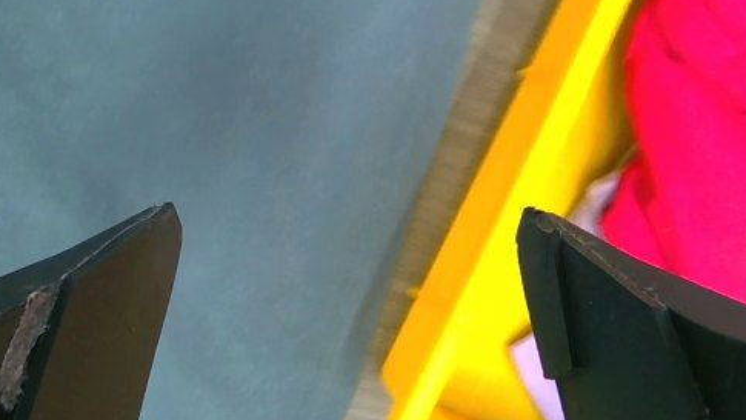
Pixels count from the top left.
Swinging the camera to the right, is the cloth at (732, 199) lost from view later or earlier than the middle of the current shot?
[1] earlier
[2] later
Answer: 2
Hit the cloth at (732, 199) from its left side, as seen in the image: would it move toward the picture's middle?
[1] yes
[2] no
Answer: 2
